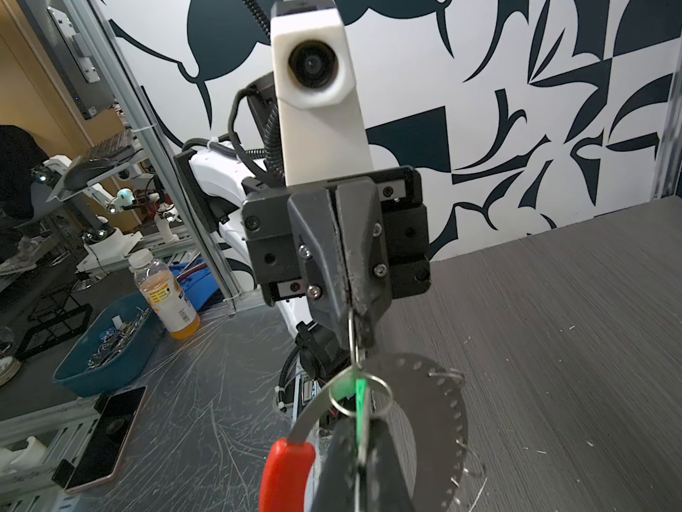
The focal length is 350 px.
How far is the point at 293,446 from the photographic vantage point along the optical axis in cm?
9.6

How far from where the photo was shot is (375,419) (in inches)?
3.59

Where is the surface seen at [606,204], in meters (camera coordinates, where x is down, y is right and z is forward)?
(-0.114, 0.629, 0.791)

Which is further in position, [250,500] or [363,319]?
[250,500]

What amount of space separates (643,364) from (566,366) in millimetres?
98

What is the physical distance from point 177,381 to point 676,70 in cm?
112.8

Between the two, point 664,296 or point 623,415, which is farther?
point 664,296

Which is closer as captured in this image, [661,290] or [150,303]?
[661,290]

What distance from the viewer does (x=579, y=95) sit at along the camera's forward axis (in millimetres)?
663

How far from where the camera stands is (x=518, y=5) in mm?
580

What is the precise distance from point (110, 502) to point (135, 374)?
22.9 centimetres

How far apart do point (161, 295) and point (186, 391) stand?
0.187 meters

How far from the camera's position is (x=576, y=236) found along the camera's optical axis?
702 millimetres

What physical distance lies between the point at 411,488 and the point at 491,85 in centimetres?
64.2

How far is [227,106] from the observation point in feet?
2.144

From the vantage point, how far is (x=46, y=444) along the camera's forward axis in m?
0.674

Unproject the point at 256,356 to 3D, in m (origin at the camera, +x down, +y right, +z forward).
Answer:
(0.179, -0.161, 0.693)

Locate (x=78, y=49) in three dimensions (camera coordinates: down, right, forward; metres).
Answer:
(-0.360, -0.482, 0.657)

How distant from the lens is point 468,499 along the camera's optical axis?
41.8cm

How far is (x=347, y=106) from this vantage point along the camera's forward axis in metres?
0.177

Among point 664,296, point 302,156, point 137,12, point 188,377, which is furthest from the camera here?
point 188,377

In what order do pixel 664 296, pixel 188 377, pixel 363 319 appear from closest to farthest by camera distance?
pixel 363 319, pixel 664 296, pixel 188 377

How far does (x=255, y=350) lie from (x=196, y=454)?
0.618ft
